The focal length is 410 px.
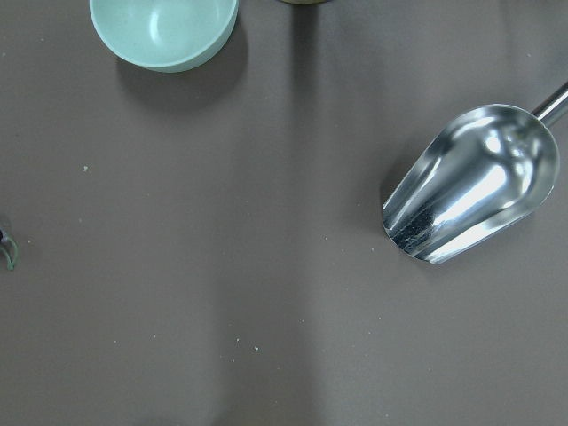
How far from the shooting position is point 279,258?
38.4cm

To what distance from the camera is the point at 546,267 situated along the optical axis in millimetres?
355

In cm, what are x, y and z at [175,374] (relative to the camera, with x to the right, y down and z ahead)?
(-10.5, 15.5, 39.1)

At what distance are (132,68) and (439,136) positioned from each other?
0.30m

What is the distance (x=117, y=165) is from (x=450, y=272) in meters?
0.33

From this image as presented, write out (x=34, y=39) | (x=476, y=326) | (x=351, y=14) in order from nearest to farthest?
(x=476, y=326)
(x=351, y=14)
(x=34, y=39)

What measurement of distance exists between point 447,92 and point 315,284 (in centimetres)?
21.3

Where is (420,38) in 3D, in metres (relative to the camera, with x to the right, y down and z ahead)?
(0.125, -0.160, 0.379)

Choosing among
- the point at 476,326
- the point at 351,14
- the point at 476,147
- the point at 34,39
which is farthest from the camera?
the point at 34,39

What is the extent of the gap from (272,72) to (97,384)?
0.35 metres

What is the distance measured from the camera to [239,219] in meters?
0.39

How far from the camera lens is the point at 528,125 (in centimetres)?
32.0

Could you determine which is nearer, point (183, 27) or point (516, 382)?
point (516, 382)

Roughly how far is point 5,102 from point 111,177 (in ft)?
0.48

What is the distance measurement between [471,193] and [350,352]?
0.574 ft

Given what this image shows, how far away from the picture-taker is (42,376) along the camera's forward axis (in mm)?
407

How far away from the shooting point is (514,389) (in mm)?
353

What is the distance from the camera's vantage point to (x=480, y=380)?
0.36 meters

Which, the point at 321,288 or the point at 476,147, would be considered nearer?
the point at 476,147

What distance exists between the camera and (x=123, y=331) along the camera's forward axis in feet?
1.31

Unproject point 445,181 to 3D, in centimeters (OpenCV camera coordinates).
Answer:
(13.5, -2.5, 34.6)

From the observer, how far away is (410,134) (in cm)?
37.7

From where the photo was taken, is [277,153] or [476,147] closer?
[476,147]
